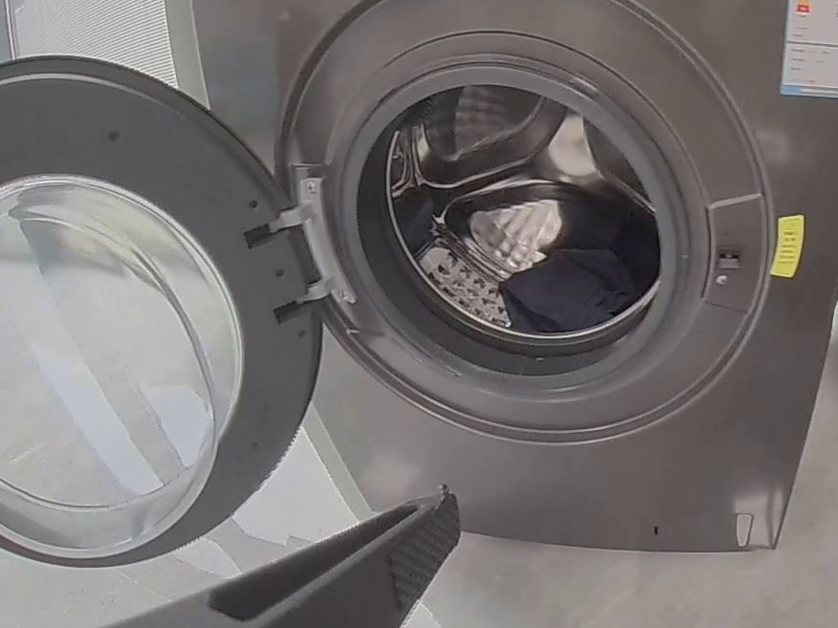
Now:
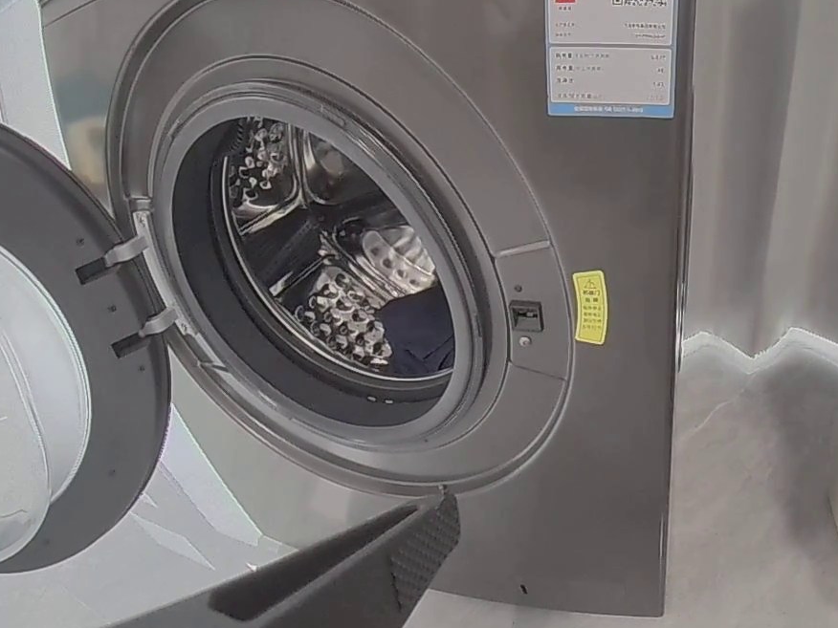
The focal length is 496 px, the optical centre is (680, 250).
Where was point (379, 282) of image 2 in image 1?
[486, 262]
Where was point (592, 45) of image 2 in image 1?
[818, 44]
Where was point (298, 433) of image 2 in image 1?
[457, 392]
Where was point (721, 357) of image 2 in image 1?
hidden
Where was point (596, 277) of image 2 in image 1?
[797, 221]
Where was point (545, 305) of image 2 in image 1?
[746, 247]
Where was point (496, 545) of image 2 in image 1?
[643, 485]
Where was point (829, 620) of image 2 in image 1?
out of view
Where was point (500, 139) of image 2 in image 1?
[738, 111]
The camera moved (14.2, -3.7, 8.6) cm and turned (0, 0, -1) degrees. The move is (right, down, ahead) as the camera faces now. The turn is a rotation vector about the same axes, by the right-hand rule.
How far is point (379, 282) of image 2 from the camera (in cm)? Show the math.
In image 1: (486, 262)
Lens distortion: too large to triangulate
Depth ≈ 65.4 cm
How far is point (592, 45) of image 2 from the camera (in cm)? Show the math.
In image 1: (818, 44)
Lens distortion: too large to triangulate
Depth ≈ 23.7 cm
